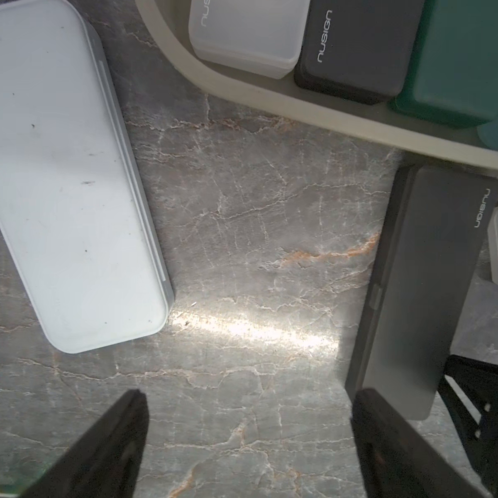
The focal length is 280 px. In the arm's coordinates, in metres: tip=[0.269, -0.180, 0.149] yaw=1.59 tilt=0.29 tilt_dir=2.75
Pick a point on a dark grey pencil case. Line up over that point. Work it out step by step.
Dark grey pencil case: at (421, 280)
Where the gripper would land: (225, 274)
Gap right in the picture ≈ 0.151 m
Gap up in the picture ≈ -0.001 m
Picture right, in the arm's axes = (cos(yaw), sin(yaw)) = (cos(1.59), sin(1.59)) = (-0.019, 1.000)
Picture up, in the arm's axes = (-sin(yaw), cos(yaw)) = (-1.000, -0.019)
Move = gap right × picture right + gap up × picture up = 0.151 × (-0.019, 1.000) + (-0.001) × (-1.000, -0.019) = (-0.002, 0.151) m
Goal = tip + move = (0.269, -0.180) + (-0.002, 0.151) = (0.267, -0.029) m
Distance to move = √((-0.002)² + 0.151²) = 0.151 m
Lined up before the move (within 0.02 m)? 0.151 ≥ 0.02, so no
